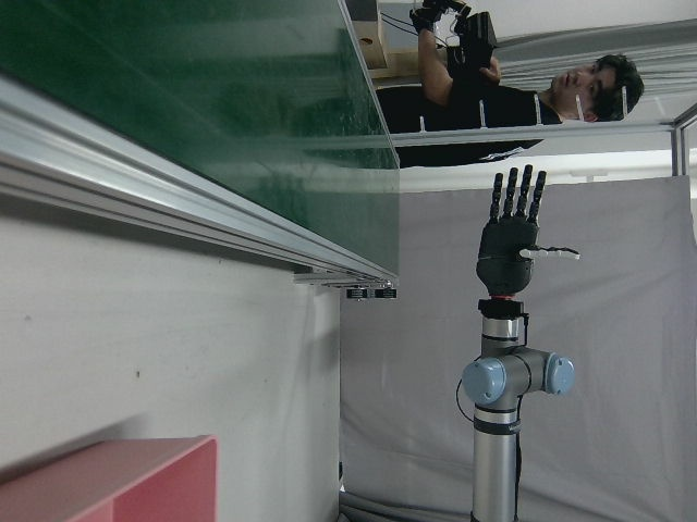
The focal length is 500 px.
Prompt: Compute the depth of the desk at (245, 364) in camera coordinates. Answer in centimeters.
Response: The range from the camera to the desk at (245, 364) is 78.3 cm.

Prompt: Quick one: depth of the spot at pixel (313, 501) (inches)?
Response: The spot at pixel (313, 501) sits 45.9 in from the camera.

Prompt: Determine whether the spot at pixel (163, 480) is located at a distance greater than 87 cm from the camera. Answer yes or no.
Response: no

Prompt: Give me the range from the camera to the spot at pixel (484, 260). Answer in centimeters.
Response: The z-distance from the camera to the spot at pixel (484, 260) is 105.4 cm.

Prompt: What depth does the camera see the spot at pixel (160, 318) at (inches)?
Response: The spot at pixel (160, 318) appears at a camera distance of 21.8 in.

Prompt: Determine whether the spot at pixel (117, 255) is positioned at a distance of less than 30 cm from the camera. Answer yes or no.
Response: no

